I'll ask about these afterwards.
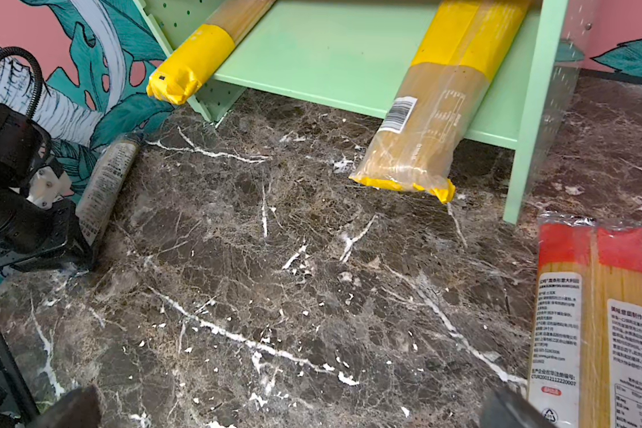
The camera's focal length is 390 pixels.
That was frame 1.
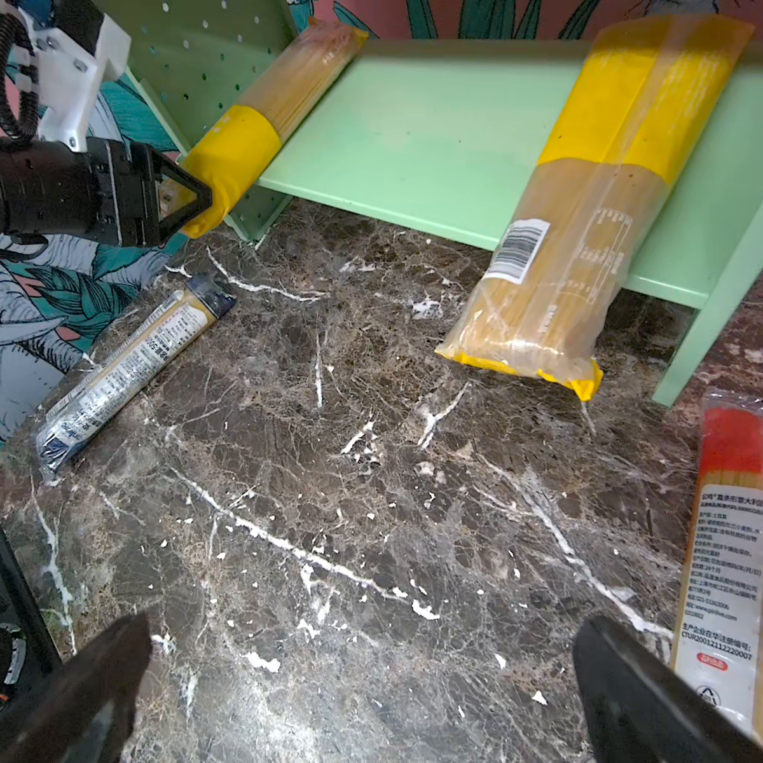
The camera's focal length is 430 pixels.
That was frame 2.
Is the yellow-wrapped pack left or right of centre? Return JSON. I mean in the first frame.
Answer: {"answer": "right"}
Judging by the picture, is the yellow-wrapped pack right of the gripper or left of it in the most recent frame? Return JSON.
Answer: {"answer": "left"}
